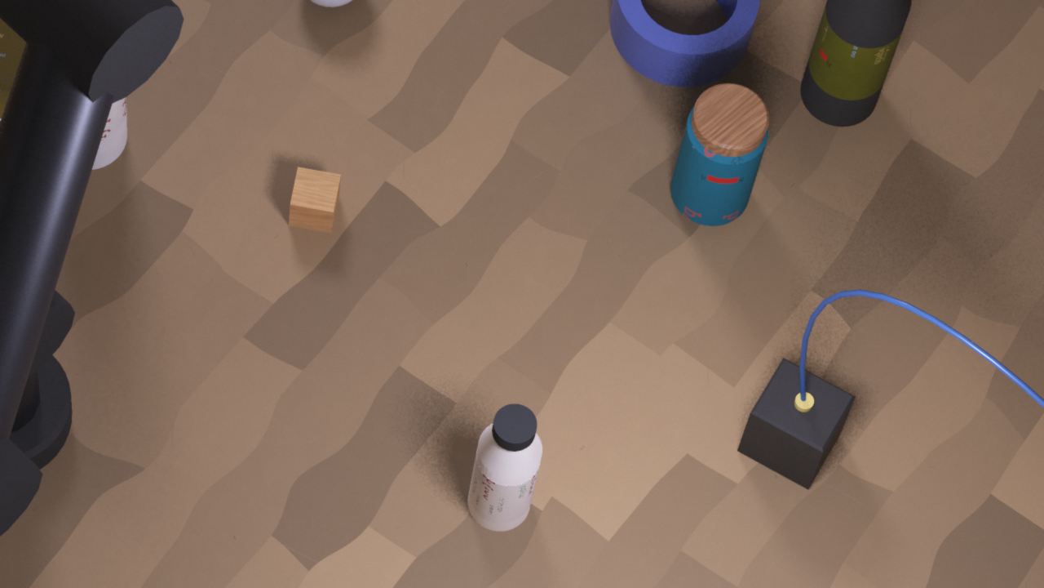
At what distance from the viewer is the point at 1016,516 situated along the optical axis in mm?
2492

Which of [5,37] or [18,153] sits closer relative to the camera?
[18,153]

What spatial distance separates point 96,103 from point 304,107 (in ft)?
1.674

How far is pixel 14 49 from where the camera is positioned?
2582mm

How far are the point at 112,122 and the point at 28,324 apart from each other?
0.418 meters

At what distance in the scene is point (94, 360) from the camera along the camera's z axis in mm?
2482

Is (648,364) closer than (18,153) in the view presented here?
No

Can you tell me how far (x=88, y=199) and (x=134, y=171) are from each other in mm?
41

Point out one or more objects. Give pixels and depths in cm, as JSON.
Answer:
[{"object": "bottle", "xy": [506, 469], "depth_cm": 236.2}]

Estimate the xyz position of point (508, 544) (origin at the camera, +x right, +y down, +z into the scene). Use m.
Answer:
(-0.010, 0.178, 2.445)

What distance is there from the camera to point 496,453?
2.356m

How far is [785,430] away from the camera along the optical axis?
2.432 m

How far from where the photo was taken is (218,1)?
2.631 meters

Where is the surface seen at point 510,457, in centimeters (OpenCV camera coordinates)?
(-0.8, 11.2, 235.4)

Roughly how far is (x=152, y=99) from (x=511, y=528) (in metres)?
0.437

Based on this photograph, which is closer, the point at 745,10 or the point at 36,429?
the point at 36,429

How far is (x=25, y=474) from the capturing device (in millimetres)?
2131

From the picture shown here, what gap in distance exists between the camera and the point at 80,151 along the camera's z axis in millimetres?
2098
